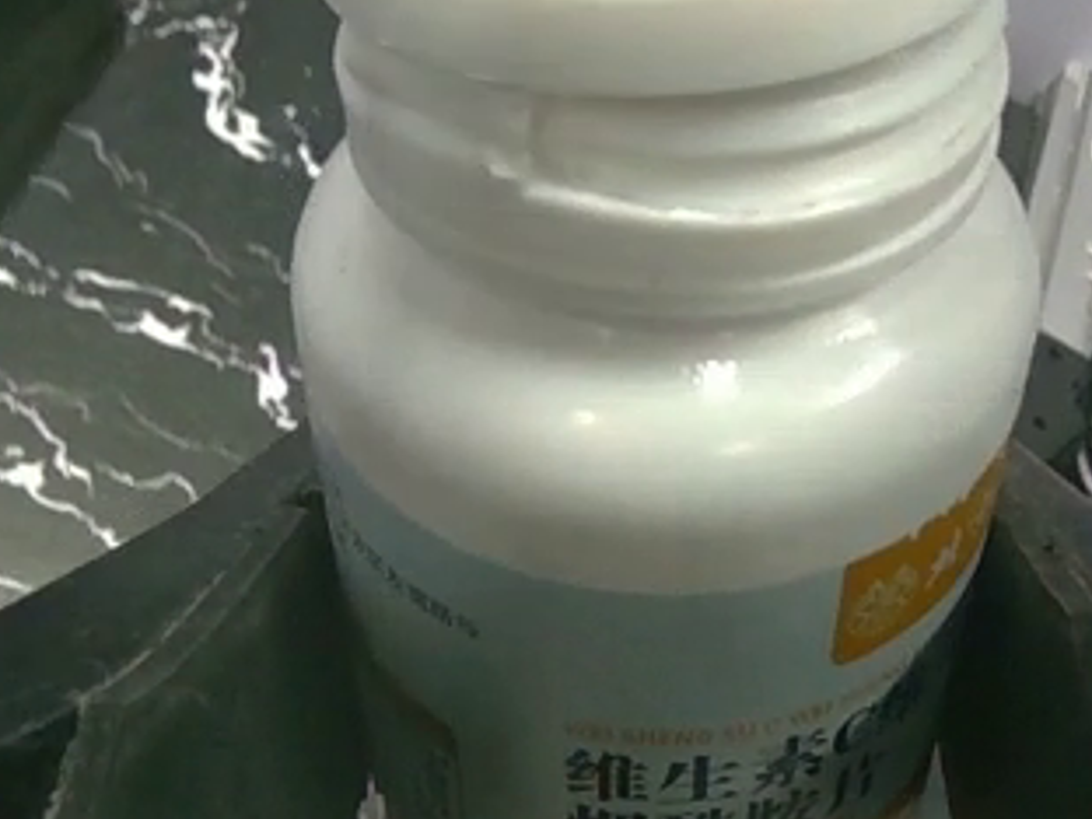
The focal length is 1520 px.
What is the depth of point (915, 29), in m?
0.074
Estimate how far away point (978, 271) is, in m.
0.091
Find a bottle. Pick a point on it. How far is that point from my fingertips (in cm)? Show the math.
Where the fingertips would meet: at (651, 429), depth ≈ 14.9 cm
Bottle: at (663, 411), depth ≈ 8.4 cm
Forward = object depth − fingertip depth = 8.4 − 14.9 = -6.5 cm
Right of the fingertips ≈ 0.2 cm
Down from the fingertips ≈ -0.9 cm
Distance = √(forward² + right² + down²) = √((-6.5)² + 0.2² + (-0.9)²) = 6.6 cm
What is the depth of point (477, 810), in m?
0.107
